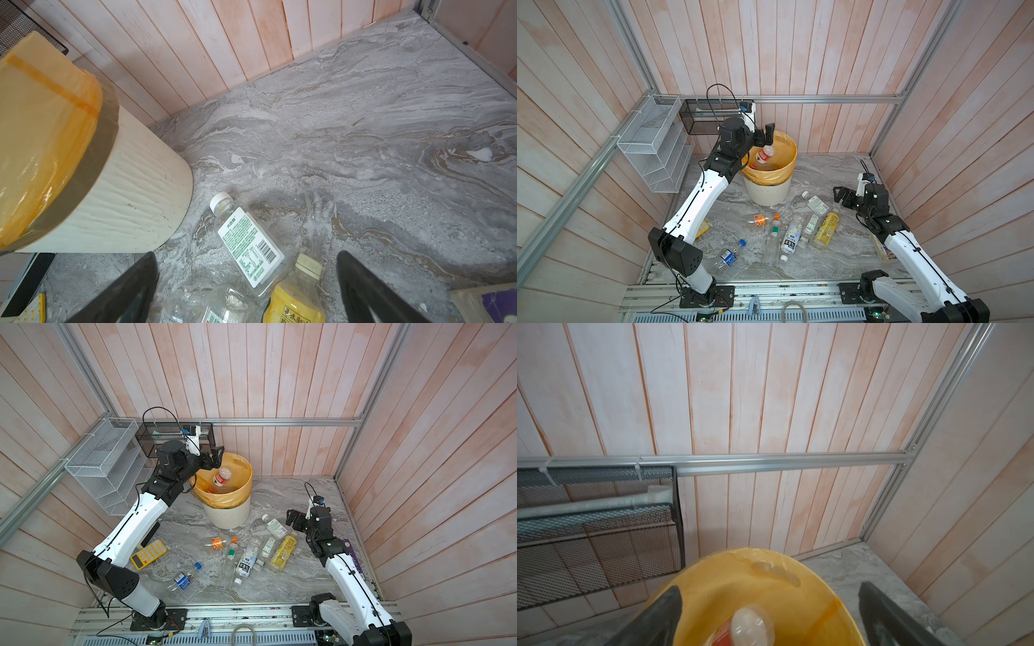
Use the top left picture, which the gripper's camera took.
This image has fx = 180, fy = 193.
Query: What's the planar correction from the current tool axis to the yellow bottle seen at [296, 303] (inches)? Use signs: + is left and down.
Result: -2.2, 5.1
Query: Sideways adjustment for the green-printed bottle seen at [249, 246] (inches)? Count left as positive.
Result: -0.3
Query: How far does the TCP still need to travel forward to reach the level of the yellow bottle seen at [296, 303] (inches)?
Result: 1.8
